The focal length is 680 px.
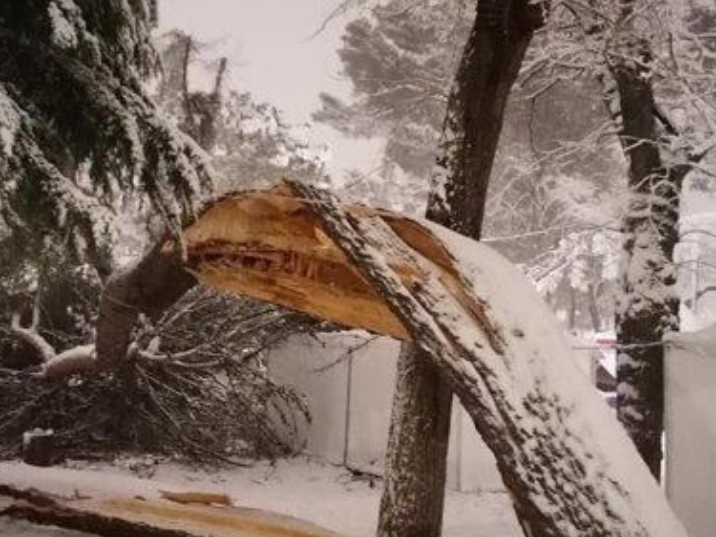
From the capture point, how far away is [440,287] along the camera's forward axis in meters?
3.74

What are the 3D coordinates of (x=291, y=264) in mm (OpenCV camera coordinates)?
(-470, -24, 4675)

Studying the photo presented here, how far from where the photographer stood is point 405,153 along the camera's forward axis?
82.6 feet

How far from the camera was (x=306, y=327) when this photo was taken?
979 cm

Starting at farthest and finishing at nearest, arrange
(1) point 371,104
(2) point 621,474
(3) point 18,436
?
1. (1) point 371,104
2. (3) point 18,436
3. (2) point 621,474

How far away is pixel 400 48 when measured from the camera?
20503 mm

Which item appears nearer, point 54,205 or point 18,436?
point 54,205

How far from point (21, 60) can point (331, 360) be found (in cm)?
793

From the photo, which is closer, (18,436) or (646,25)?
(646,25)

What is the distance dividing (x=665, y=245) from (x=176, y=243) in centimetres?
619

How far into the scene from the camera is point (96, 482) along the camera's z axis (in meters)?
7.17

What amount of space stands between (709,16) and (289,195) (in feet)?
32.1

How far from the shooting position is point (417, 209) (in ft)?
72.2

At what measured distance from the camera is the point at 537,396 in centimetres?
343

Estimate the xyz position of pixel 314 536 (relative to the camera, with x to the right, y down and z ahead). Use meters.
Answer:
(-0.27, 1.62, 4.07)

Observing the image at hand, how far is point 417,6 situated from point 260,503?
5.78 m

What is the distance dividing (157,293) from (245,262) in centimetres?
116

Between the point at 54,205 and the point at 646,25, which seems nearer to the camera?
the point at 54,205

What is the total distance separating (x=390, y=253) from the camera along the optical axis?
149 inches

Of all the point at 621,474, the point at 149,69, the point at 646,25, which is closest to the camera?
the point at 621,474

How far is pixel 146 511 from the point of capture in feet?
14.7

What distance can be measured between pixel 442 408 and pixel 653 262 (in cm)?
486

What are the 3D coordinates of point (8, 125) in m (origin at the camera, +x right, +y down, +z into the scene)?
(-1.80, -0.74, 3.35)
